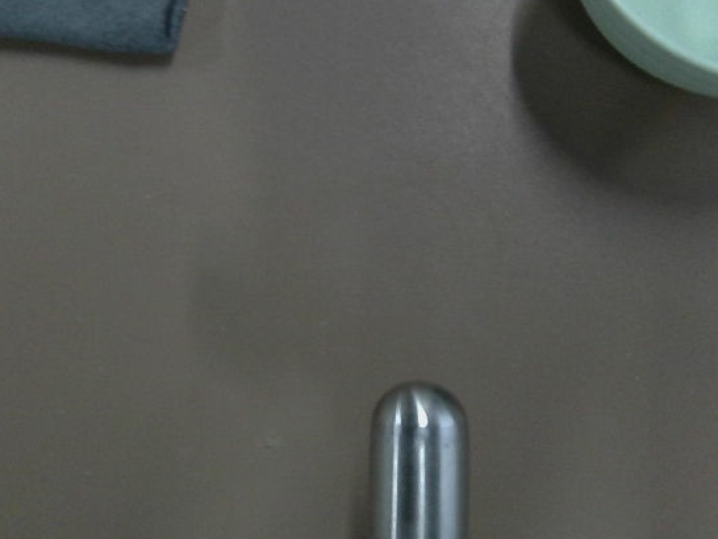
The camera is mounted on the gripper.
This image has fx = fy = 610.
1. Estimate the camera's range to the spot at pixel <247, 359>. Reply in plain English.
That's 23.7 centimetres.
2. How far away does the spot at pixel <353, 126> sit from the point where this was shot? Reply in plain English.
Around 24.1 centimetres.
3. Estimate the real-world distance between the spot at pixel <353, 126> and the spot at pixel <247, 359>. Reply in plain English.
10.1 centimetres or so.
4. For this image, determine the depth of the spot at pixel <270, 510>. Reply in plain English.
Roughly 23.2 centimetres.
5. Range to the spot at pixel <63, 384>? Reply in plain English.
Looks like 24.4 centimetres.
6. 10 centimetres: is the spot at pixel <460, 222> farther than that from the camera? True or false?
True
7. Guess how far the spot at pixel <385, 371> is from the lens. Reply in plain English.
About 23.1 centimetres.
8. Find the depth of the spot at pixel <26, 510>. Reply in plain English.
24.2 centimetres or so.
